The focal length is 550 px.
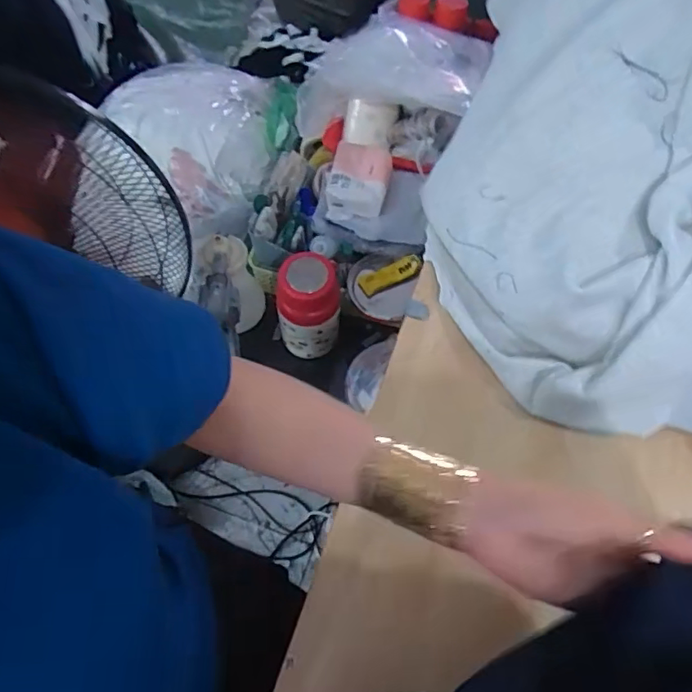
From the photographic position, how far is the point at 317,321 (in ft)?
2.739

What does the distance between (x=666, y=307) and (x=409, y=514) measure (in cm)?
31.4

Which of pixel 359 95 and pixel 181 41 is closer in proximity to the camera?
pixel 359 95

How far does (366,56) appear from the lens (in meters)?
0.919

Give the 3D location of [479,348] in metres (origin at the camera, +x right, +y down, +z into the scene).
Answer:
(0.135, 0.002, 0.551)

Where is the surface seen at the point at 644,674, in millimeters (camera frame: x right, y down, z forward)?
(136, 150, 250)

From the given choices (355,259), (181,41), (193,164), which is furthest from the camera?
(181,41)

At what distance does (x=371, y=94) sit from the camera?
96.6 centimetres

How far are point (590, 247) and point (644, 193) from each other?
0.084 m

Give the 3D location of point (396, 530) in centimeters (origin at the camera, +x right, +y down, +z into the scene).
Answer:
(4.5, 16.4, 48.7)

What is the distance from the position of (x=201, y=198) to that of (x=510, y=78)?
0.869 m

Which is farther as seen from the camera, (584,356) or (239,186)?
(239,186)

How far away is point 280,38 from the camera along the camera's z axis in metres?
1.973

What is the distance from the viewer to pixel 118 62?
1.944 metres

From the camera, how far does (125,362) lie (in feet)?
0.814

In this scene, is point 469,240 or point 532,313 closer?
point 532,313

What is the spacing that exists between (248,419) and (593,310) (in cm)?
33.4

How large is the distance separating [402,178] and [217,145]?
0.593 m

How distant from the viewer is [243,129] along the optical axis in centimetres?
136.3

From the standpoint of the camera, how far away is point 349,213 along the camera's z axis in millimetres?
921

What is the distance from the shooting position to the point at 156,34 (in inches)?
88.72

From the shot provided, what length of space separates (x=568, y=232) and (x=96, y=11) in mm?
1978

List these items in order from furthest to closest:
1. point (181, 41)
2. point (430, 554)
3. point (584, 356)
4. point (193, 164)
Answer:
point (181, 41) → point (193, 164) → point (584, 356) → point (430, 554)
